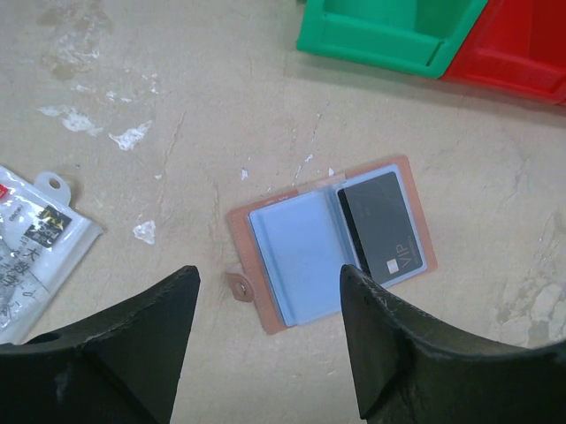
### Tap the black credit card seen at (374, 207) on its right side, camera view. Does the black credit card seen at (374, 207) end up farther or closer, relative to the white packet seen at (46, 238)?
Closer

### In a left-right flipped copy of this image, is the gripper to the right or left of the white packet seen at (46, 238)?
Left

